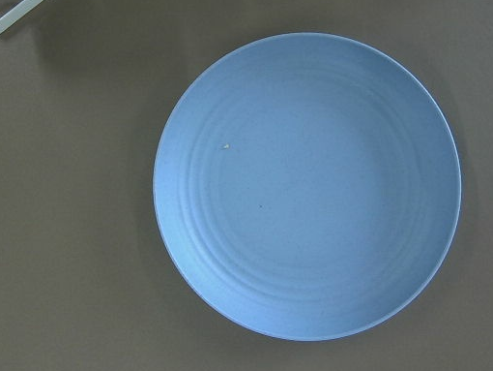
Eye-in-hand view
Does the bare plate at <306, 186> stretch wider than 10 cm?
yes
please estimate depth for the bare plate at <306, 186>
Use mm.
355 mm
